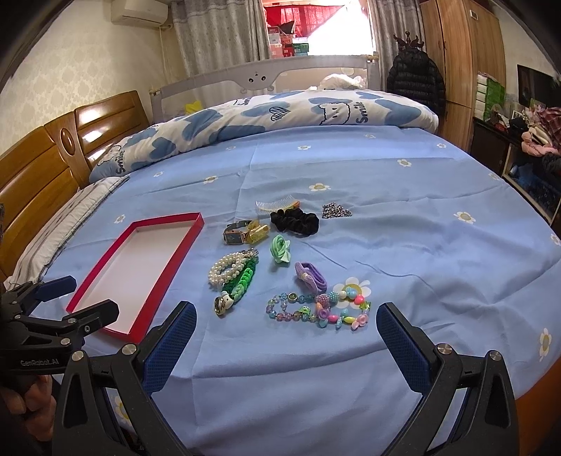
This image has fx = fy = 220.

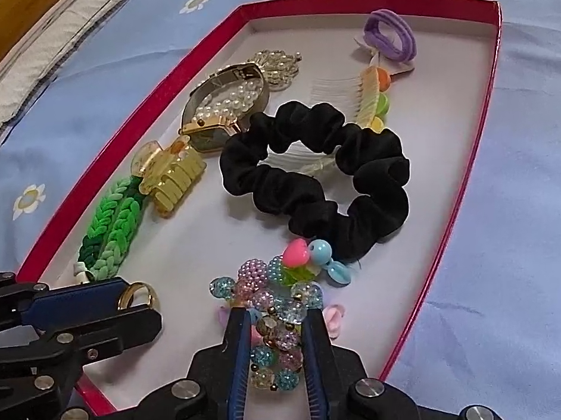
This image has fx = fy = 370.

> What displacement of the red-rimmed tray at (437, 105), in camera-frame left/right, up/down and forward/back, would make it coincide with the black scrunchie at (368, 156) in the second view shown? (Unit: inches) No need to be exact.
Left by 2 inches, then down by 1 inch, then back by 1 inch.
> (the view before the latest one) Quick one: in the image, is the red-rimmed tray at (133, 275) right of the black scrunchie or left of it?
Left.
